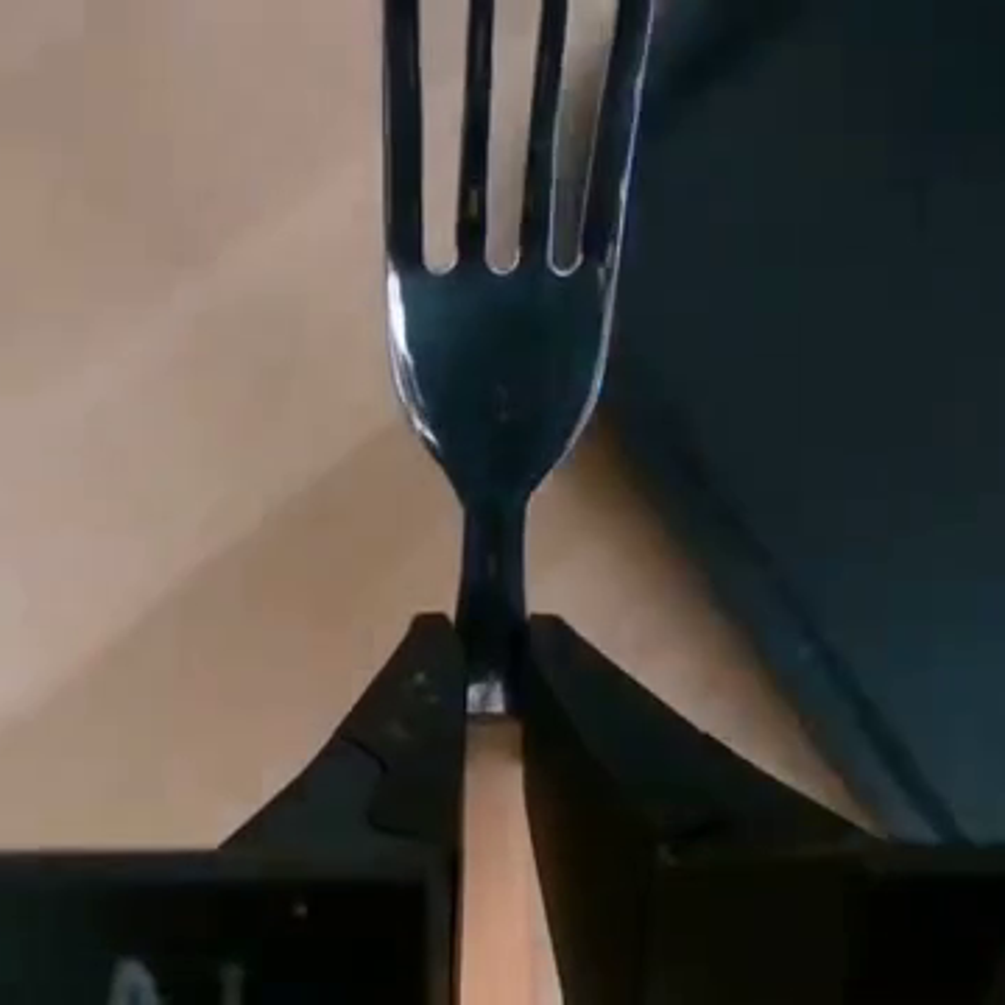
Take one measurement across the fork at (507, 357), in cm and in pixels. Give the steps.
Real size ≈ 2.4 cm
Endpoints: (392, 357), (604, 357)
Apparent size = 604 - 392 = 212 px
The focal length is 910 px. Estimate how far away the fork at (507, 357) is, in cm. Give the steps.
Distance from the camera = focal length · real size / apparent size = 910 · 2.4 / 212 = 10.3 cm
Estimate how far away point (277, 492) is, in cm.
18.8
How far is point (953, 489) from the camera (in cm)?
21.5
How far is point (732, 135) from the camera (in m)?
0.20
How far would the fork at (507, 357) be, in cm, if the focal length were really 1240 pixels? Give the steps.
Distance from the camera = focal length · real size / apparent size = 1240 · 2.4 / 212 = 14.0 cm
